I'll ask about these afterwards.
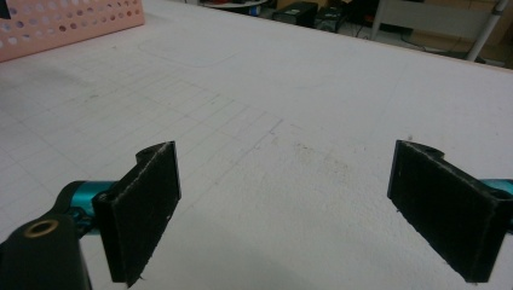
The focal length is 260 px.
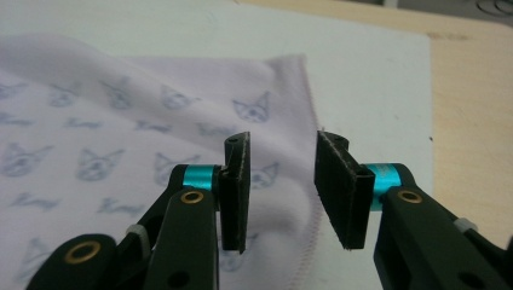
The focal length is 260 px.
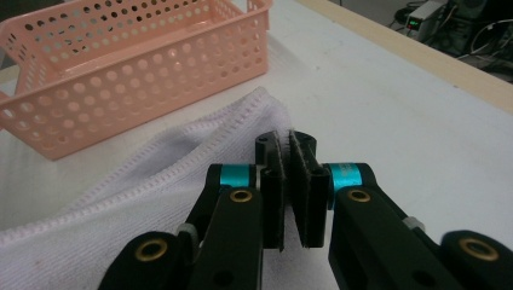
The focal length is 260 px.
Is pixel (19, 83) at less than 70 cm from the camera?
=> yep
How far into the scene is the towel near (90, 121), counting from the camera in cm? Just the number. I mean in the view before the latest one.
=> 19.6
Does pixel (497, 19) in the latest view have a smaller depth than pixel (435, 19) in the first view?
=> yep
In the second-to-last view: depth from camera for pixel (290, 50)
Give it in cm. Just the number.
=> 23.7
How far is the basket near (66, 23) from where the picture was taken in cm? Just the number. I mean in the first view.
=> 37.4
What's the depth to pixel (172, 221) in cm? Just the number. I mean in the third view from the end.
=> 16.2
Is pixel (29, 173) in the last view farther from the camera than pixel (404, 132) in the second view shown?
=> yep
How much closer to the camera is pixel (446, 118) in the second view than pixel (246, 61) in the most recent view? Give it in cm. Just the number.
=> 9.3
